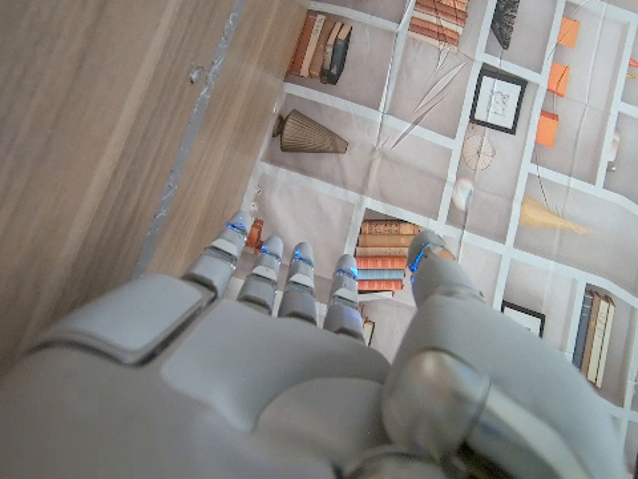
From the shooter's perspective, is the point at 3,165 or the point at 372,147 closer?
the point at 3,165

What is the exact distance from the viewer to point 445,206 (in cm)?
55.8

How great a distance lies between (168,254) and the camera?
0.278 m

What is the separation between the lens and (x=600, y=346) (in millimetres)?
576

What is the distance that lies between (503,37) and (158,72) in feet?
2.216

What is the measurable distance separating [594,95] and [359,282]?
597 mm

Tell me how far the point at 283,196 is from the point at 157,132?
324mm

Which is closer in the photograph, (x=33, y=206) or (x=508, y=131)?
(x=33, y=206)

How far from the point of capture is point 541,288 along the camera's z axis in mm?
569

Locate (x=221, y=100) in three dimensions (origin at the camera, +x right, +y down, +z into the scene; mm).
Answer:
(-98, -128, 300)

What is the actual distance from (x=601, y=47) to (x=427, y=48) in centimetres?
37.0

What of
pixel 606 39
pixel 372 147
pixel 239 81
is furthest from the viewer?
pixel 606 39

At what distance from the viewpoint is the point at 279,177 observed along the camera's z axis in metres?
0.528

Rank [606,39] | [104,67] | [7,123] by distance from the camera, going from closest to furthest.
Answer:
[7,123] → [104,67] → [606,39]

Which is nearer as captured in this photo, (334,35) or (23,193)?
(23,193)

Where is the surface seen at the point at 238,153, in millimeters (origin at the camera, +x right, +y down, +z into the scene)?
(-110, -108, 408)

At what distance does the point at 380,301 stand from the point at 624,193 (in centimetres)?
54.2

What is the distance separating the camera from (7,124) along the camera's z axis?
0.358ft

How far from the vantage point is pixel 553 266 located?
0.575 metres

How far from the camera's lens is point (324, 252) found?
52.6 centimetres

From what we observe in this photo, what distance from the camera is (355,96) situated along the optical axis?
0.557 meters

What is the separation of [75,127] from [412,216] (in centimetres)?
50.2

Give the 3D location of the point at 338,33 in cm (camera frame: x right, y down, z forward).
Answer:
(3.6, -35.4, 56.6)
